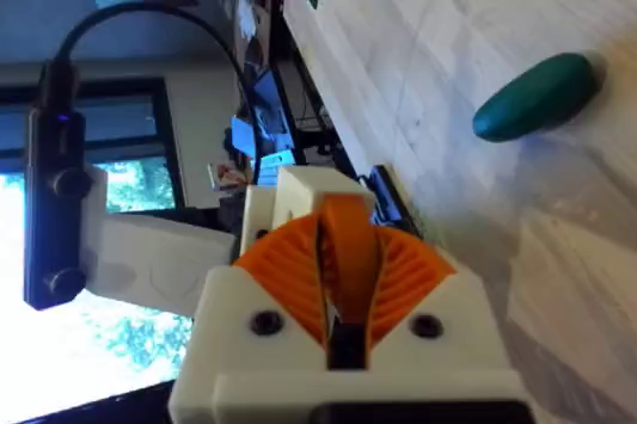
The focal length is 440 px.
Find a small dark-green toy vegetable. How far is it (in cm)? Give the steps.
Position in the image: (537, 97)
Edge pixels: (480, 137), (594, 66)
Size in pixels = sqrt((594 - 480)**2 + (137 - 66)**2) = 134 px
Real size ~ 7.7 cm
Depth = focal length * real size / size in pixels = 440 * 7.7 / 134 = 25.3 cm
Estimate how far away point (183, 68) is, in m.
4.210
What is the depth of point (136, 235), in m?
0.275
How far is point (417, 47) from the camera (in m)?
0.399
